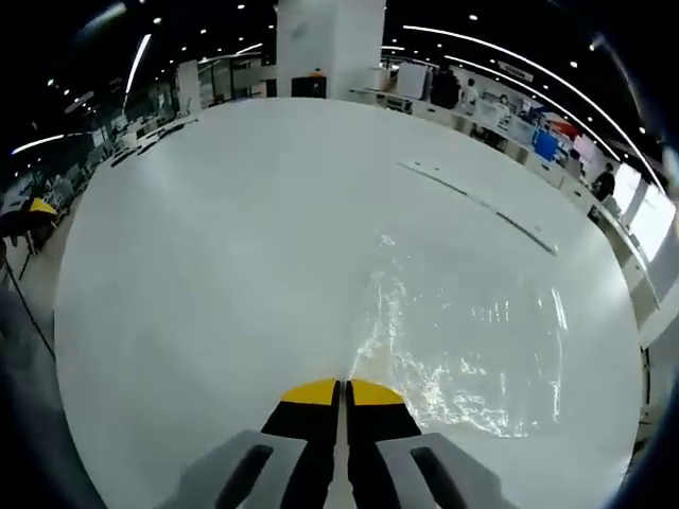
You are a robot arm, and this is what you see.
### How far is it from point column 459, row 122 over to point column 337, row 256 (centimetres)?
252.1

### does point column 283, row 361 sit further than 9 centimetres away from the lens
Yes.

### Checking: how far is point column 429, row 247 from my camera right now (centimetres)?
20.9

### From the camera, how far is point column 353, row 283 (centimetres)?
17.6

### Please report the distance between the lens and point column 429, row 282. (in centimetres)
18.1

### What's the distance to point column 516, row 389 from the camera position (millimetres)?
118

